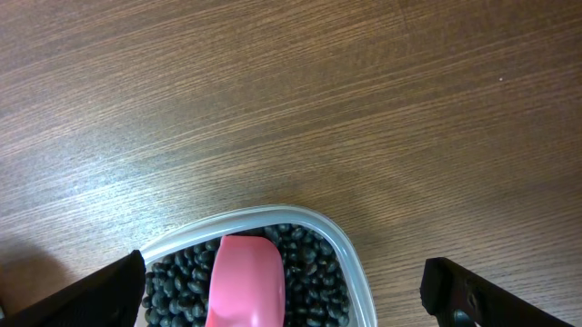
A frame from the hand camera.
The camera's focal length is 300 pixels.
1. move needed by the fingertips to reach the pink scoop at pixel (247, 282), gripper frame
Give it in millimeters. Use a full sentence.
The move that takes the tool tip to the pink scoop at pixel (247, 282), in its own frame, is 23 millimeters to the left, 60 millimeters down and 52 millimeters forward.
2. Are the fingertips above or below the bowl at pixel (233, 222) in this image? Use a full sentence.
The fingertips appear below the bowl at pixel (233, 222) in the image.
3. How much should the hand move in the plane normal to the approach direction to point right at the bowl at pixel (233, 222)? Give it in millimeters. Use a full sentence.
Aligning the claw with the bowl at pixel (233, 222) in gripper coordinates takes 33 millimeters to the left and 34 millimeters down.
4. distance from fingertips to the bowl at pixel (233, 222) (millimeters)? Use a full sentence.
The Euclidean distance from the gripper fingertips to the bowl at pixel (233, 222) is 87 millimeters.
